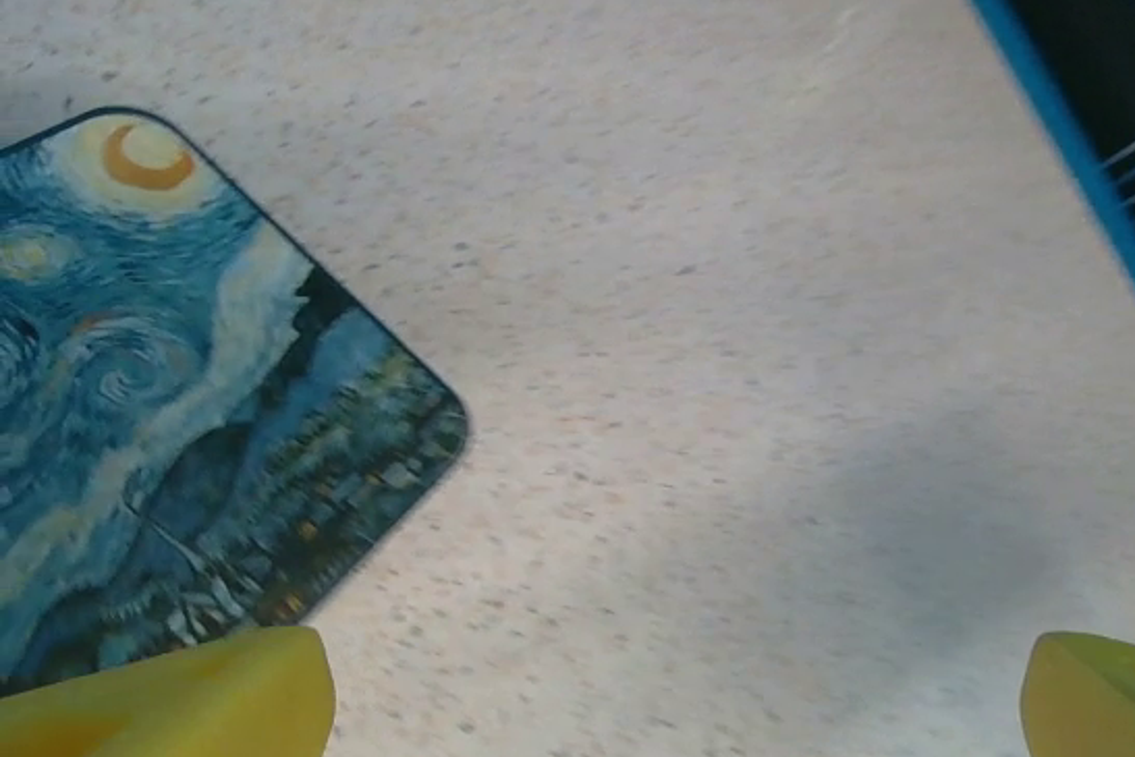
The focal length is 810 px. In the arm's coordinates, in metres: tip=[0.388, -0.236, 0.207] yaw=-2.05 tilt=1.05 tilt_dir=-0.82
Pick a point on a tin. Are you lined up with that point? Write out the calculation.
Tin: pixel (177, 378)
Going straight down, the gripper lands at: (354, 744)
Error right in the image ≈ -0.069 m
Error up in the image ≈ 0.074 m
Image right, in the arm's axes = (cos(yaw), sin(yaw)) = (cos(-2.05), sin(-2.05)) = (-0.461, -0.887)
Image up, in the arm's axes = (-sin(yaw), cos(yaw)) = (0.887, -0.461)
Move = error right * image right + error up * image up = -0.069 * (-0.461, -0.887) + 0.074 * (0.887, -0.461) = (0.097, 0.027) m
Target = tip + move = (0.388, -0.236) + (0.097, 0.027) = (0.485, -0.209) m
Length of the move = sqrt(0.097^2 + 0.027^2) = 0.101 m
Lined up (within 0.02 m)? 0.101 >= 0.02, so no
